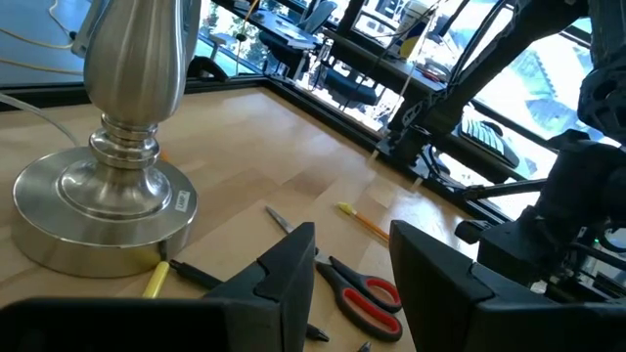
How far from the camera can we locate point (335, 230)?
0.411 meters

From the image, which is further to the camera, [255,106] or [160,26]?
[255,106]

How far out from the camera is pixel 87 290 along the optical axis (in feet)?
0.718

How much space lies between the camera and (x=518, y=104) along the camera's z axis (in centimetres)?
322.7

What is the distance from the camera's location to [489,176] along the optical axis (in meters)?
0.914

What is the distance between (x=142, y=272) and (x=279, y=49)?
7.909ft

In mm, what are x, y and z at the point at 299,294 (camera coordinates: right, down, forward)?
(-4, 27, 73)

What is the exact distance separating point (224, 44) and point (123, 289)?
5.857 feet

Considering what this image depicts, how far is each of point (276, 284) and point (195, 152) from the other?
1.271 ft

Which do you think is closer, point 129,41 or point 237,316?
point 237,316

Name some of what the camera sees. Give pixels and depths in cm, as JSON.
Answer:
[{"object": "yellow pencil", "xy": [364, 222], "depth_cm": 45.2}, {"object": "red-handled scissors", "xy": [367, 292], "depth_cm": 32.6}]

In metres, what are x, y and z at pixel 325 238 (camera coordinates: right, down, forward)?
(0.011, 0.072, 0.388)

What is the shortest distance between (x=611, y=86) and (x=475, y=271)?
338 millimetres

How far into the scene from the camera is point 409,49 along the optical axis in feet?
4.157

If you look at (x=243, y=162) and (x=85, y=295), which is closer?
(x=85, y=295)

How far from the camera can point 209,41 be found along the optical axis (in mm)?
1700

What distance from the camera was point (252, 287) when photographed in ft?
0.202

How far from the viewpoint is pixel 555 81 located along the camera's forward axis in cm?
306.8
